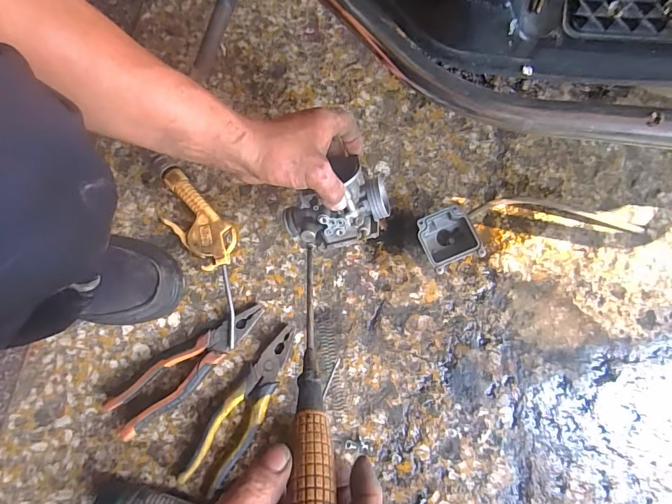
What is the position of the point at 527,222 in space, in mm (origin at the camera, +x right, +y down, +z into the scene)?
(240, -38, 505)

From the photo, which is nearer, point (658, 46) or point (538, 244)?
point (658, 46)

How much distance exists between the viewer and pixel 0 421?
45.5 cm

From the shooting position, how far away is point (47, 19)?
25.7 centimetres

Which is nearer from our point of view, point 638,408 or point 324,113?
point 324,113

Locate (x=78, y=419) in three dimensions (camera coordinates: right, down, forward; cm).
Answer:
(-28.6, 18.5, 45.6)

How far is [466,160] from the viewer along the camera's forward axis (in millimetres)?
517

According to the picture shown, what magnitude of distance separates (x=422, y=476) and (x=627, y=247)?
0.366 metres

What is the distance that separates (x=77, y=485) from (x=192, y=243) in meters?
0.285

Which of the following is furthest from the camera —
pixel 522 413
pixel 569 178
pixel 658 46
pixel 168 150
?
pixel 569 178

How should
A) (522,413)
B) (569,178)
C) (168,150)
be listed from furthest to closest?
(569,178), (522,413), (168,150)

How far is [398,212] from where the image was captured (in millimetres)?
507

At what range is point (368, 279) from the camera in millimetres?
491

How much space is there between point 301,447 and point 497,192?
0.393m

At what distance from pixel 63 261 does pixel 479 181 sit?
0.463m

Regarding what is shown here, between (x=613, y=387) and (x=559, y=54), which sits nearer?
(x=559, y=54)

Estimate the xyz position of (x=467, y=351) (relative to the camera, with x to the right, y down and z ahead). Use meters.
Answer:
(0.153, 0.115, 0.475)

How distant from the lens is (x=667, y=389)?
0.466m

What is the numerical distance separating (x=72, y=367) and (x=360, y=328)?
1.088 feet

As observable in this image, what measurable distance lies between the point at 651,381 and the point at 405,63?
46.1cm

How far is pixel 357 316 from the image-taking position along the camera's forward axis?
483mm

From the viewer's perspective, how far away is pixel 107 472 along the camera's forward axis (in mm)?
447

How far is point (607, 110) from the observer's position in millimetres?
232
